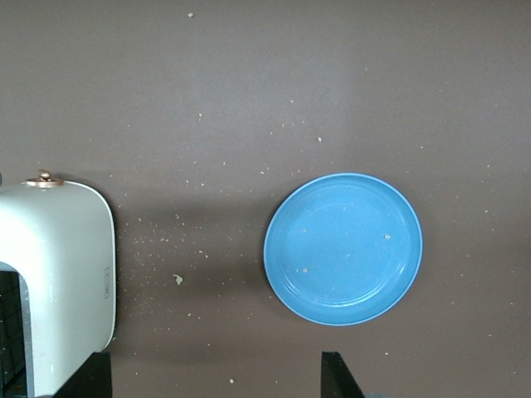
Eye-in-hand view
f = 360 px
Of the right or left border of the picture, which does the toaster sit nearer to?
Left
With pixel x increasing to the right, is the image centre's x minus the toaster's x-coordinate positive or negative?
Positive
